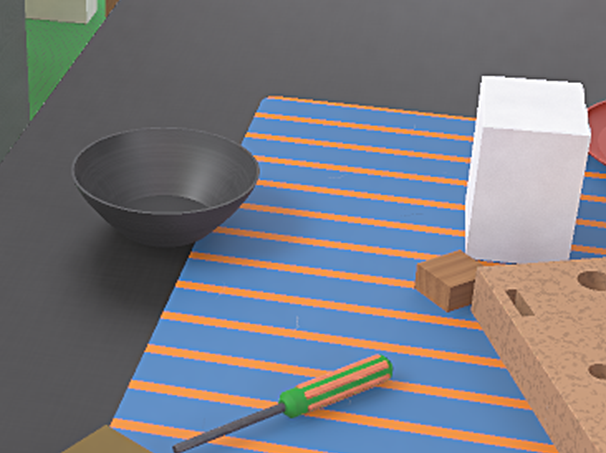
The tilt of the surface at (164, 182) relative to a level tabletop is 48°.
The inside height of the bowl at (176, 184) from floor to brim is 34 millimeters.
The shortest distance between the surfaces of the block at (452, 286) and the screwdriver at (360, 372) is 71 millimeters.
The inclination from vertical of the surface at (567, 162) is 0°.
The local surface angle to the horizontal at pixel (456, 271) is 0°.
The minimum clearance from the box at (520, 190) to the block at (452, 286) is 18 millimeters.
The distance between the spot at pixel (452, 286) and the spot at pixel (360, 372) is 96 millimeters.
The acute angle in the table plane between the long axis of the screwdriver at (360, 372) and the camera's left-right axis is 37°.
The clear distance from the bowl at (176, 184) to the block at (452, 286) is 103 millimeters.
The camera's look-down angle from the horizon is 29°.
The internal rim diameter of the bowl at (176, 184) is 107 millimeters.
